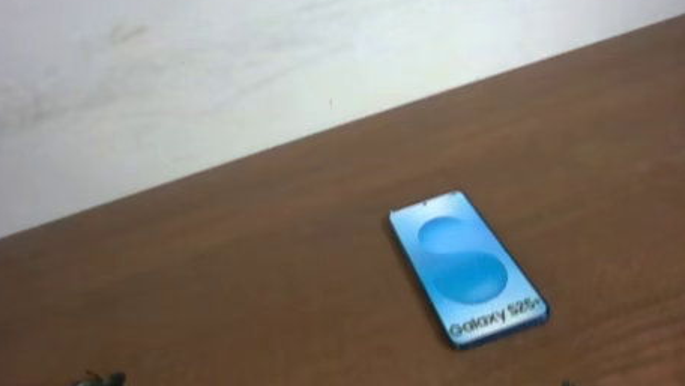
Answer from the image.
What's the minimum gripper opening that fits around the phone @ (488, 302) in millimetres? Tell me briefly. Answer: Something like 73 mm.
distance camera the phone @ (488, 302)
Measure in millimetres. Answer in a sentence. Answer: The phone @ (488, 302) sits about 359 mm away.
